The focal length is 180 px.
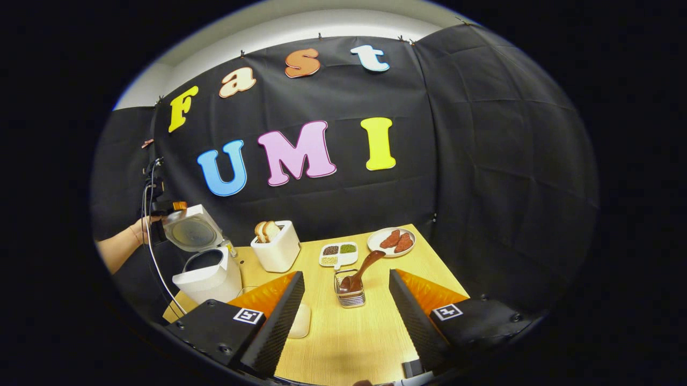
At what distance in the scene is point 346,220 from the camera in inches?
37.82

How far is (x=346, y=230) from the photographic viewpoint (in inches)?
38.50

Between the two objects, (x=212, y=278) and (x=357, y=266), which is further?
(x=357, y=266)

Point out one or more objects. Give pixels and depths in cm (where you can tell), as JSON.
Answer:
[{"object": "white rice cooker", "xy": [206, 279]}, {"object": "wire chopstick holder", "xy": [349, 296]}, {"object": "wooden table", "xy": [349, 343]}, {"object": "flat white dish", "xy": [300, 321], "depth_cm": 32.8}, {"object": "wooden spoon", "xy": [366, 265], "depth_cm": 39.6}, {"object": "white toaster", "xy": [276, 249], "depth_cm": 59.1}]

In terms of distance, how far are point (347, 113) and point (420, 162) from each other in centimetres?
51.0

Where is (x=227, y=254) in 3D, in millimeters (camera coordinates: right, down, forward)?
(-457, 258, 533)

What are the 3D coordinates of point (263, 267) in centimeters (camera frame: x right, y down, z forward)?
(-33.9, 33.9, 62.6)

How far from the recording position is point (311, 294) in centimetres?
48.5

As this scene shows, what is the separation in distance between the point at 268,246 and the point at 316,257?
225 millimetres

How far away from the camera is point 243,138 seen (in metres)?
0.76

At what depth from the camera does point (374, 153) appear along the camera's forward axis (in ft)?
2.85

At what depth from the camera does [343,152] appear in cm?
85.3

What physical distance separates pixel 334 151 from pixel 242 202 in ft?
1.96

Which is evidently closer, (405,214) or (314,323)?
(314,323)

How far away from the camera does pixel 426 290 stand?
95 mm

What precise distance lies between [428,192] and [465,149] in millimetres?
378

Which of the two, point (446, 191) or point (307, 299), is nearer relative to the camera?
point (307, 299)

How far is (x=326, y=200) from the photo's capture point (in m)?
0.91
